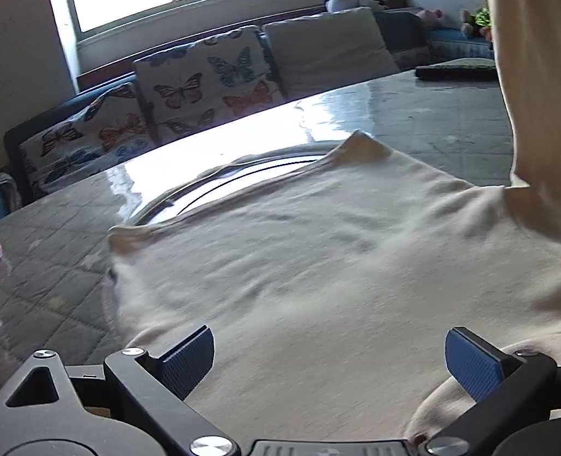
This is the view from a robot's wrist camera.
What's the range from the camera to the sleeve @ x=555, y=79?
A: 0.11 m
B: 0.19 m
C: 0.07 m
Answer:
B
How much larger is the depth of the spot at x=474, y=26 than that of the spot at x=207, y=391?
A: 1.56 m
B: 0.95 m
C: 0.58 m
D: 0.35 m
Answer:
A
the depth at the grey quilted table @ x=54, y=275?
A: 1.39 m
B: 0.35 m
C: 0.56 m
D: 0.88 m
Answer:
B
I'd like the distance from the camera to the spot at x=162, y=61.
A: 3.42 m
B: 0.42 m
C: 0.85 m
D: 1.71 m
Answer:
D
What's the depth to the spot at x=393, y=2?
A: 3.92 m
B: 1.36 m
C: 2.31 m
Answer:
C
